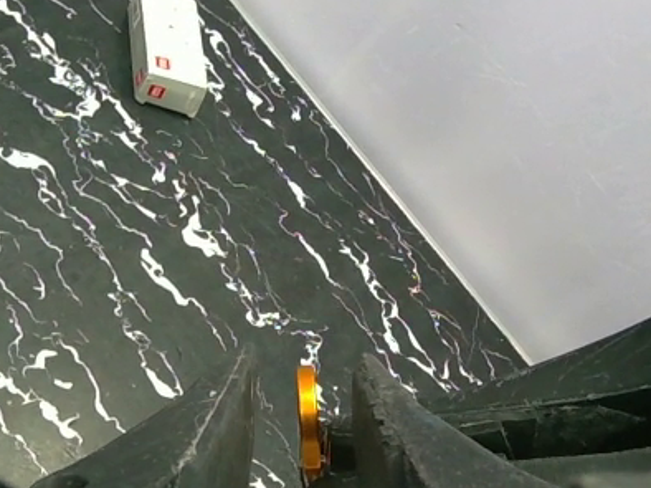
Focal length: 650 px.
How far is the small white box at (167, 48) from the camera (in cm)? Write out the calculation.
Physical size ≈ 6.1 cm
Endpoints: (130, 51), (201, 47)
Size in pixels = √((201 - 130)² + (51 - 47)²) = 71 px
Distance = focal length · physical size / size in pixels = 650 · 6.1 / 71 = 55.8 cm
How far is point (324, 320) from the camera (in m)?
0.549
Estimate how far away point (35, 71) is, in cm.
50.4
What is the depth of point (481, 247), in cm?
69.4
